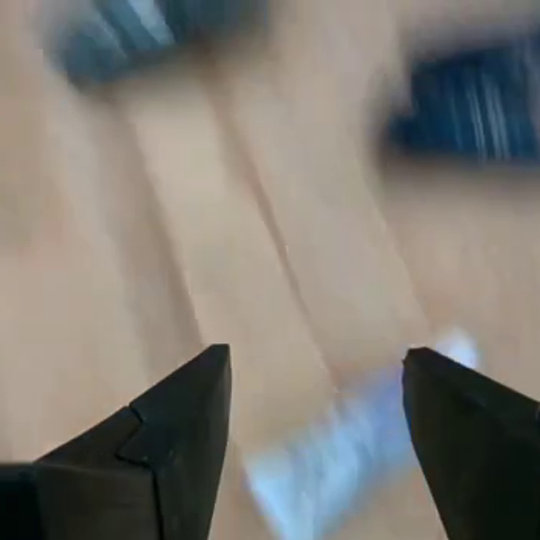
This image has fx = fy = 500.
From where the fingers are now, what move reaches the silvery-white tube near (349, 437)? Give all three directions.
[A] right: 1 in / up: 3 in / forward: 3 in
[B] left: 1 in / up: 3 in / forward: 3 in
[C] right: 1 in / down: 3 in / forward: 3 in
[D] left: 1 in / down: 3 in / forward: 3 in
[C] right: 1 in / down: 3 in / forward: 3 in
